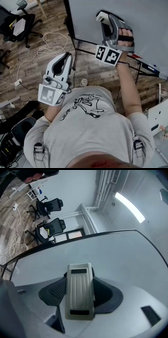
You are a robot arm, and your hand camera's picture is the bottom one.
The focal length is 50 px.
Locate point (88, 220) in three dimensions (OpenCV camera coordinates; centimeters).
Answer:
(19.3, -140.0, 188.9)

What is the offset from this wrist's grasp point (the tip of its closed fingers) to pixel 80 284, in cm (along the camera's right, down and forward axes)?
(1.1, 0.2, -2.3)

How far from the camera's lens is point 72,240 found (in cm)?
20.7

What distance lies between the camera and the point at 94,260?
141mm

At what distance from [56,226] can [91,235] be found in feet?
5.225

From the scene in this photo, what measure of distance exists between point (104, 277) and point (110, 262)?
4.6cm

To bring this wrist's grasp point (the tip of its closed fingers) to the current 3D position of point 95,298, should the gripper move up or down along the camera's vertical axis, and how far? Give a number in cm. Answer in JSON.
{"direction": "down", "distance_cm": 2.9}

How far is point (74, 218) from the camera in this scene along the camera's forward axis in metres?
2.143

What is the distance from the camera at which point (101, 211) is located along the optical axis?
7.297ft

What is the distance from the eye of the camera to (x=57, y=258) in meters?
0.156

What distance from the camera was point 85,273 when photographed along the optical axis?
0.297 feet

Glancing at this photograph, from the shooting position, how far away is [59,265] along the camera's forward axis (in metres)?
0.138

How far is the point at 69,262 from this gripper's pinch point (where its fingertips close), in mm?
56

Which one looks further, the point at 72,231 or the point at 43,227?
the point at 72,231

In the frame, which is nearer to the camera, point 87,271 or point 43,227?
point 87,271

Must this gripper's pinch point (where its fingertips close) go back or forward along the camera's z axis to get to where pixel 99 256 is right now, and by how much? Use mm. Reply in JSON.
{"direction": "forward", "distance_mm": 44}

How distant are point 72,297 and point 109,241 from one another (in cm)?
21.3

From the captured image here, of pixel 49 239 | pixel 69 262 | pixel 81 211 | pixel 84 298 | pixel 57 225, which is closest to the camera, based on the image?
pixel 84 298

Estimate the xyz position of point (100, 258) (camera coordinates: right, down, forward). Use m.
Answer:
(0.050, 0.013, 0.144)

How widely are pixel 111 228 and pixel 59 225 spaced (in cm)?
230.3

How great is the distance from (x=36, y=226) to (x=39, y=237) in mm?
841

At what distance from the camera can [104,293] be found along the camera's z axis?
60 mm

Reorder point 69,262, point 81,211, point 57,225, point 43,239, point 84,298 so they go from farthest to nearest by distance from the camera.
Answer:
point 81,211, point 57,225, point 43,239, point 69,262, point 84,298

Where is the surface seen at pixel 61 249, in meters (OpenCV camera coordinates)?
(-0.085, -0.016, 0.179)

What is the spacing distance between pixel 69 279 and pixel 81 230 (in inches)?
102.72

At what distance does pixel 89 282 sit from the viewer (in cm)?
8.3

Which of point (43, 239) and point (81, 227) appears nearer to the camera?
point (43, 239)
